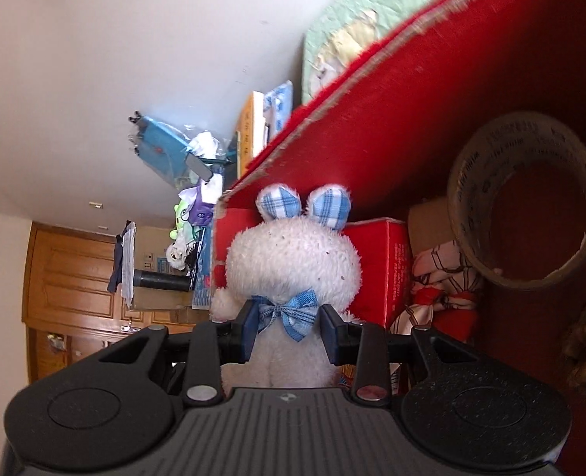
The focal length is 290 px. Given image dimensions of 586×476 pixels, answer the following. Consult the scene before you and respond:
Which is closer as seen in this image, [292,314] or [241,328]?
[241,328]

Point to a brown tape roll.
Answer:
(522, 203)

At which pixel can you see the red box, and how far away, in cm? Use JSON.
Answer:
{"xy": [385, 114], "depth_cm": 12.8}

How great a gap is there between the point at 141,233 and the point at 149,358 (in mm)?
1204

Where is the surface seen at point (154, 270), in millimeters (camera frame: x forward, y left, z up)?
(1109, 578, -134)

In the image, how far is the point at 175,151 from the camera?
29.66 inches

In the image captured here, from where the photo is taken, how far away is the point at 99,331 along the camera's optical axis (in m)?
1.990

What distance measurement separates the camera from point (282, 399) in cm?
5.5

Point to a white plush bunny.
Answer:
(292,258)

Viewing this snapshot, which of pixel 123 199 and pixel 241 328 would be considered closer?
pixel 241 328

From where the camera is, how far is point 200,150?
73.4 centimetres

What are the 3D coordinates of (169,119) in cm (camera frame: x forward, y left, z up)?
(73.2, 35.3, 34.2)

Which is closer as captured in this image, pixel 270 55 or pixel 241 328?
pixel 241 328

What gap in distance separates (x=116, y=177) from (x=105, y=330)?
165.1cm

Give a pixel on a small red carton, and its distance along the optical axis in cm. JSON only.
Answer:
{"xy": [382, 265], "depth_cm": 18.1}

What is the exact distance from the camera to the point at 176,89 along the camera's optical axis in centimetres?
61.6

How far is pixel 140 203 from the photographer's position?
1.374 metres

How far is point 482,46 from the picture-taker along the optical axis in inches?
3.02

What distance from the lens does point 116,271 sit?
3.972ft

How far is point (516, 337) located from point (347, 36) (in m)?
0.406

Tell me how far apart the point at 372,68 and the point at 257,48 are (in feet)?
1.737

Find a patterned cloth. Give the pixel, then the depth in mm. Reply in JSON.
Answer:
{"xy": [440, 281], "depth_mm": 159}
